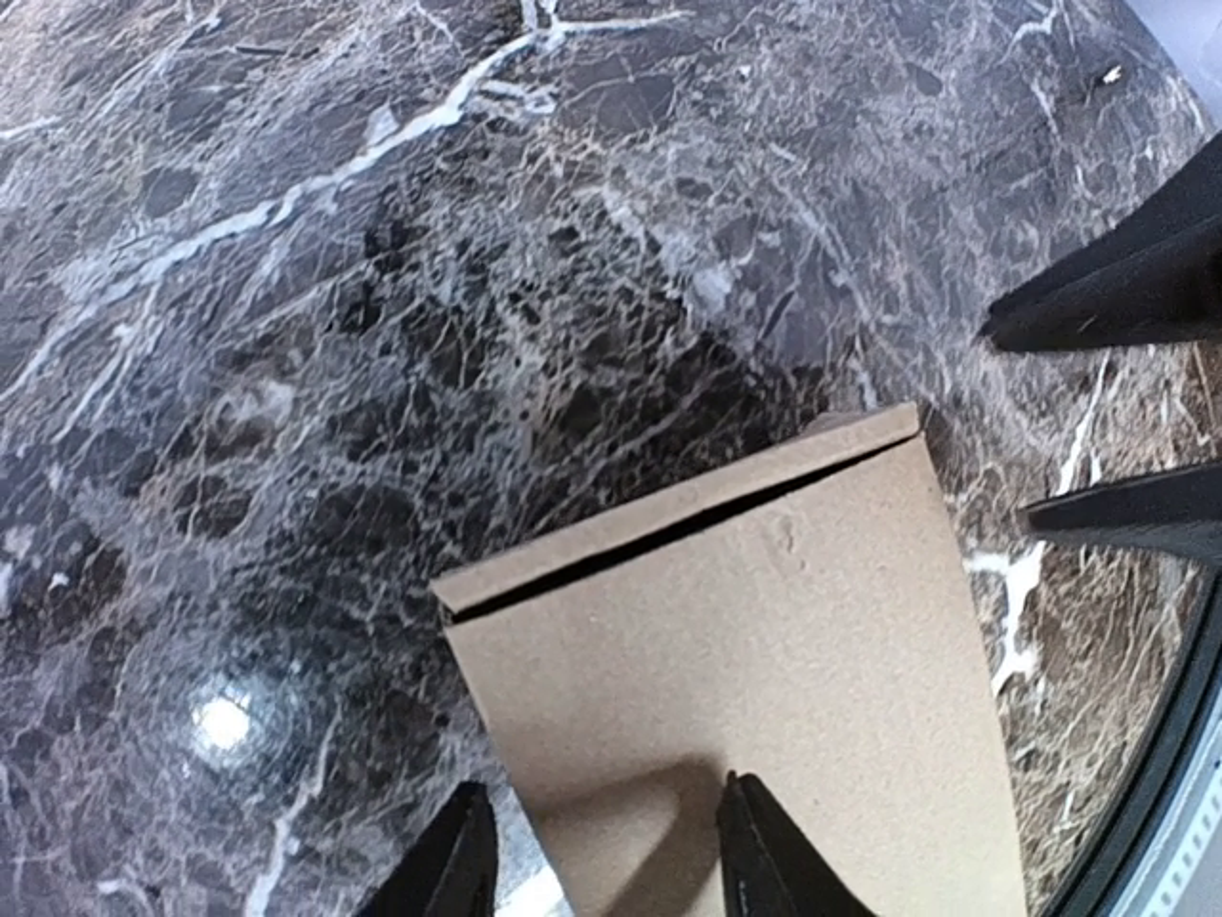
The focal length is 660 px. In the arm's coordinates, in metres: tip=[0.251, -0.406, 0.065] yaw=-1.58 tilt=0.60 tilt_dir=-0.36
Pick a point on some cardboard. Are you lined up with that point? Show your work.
Cardboard: at (766, 619)
Going straight down, the gripper lands at: (610, 808)
Error right in the picture ≈ 0.025 m
Error up in the picture ≈ 0.029 m
Picture right, in the arm's axes = (cos(yaw), sin(yaw)) = (cos(-1.58), sin(-1.58)) = (-0.009, -1.000)
Picture up, in the arm's axes = (-sin(yaw), cos(yaw)) = (1.000, -0.009)
Move = error right · picture right + error up · picture up = 0.025 · (-0.009, -1.000) + 0.029 · (1.000, -0.009) = (0.029, -0.025) m
Target = tip + move = (0.251, -0.406) + (0.029, -0.025) = (0.280, -0.431) m
Distance to move = √(0.029² + (-0.025)²) = 0.038 m
Lined up (within 0.02 m)? 0.038 ≥ 0.02, so no
